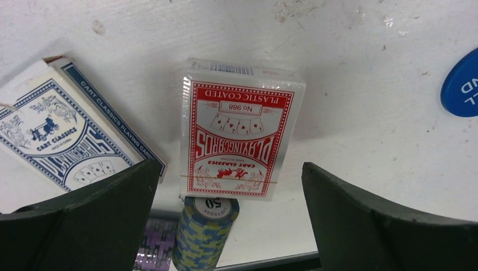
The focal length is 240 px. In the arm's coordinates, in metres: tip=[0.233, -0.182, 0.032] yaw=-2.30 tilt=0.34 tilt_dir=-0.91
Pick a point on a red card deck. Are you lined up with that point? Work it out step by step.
Red card deck: at (237, 136)
Where the gripper would land: (229, 160)
Error right in the picture ≈ 0.005 m
Error up in the picture ≈ 0.017 m
Picture right, in the arm's axes = (cos(yaw), sin(yaw)) = (cos(-2.30), sin(-2.30)) = (-0.666, -0.746)
Picture up, in the arm's axes = (-sin(yaw), cos(yaw)) = (0.746, -0.666)
Move = error right × picture right + error up × picture up = 0.005 × (-0.666, -0.746) + 0.017 × (0.746, -0.666) = (0.009, -0.015) m
Target = tip + move = (0.233, -0.182) + (0.009, -0.015) = (0.242, -0.197) m
Distance to move = √(0.009² + (-0.015)²) = 0.017 m
Lined up (within 0.02 m)? 0.017 < 0.02, so yes
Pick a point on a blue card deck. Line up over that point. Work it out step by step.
Blue card deck: at (62, 136)
Where the gripper would land: (229, 160)
Error right in the picture ≈ -0.096 m
Error up in the picture ≈ 0.020 m
Picture right, in the arm's axes = (cos(yaw), sin(yaw)) = (cos(-2.30), sin(-2.30)) = (-0.666, -0.746)
Picture up, in the arm's axes = (-sin(yaw), cos(yaw)) = (0.746, -0.666)
Move = error right × picture right + error up × picture up = -0.096 × (-0.666, -0.746) + 0.020 × (0.746, -0.666) = (0.079, 0.058) m
Target = tip + move = (0.233, -0.182) + (0.079, 0.058) = (0.312, -0.124) m
Distance to move = √(0.079² + 0.058²) = 0.098 m
Lined up already (within 0.02 m)? 0.098 ≥ 0.02, so no
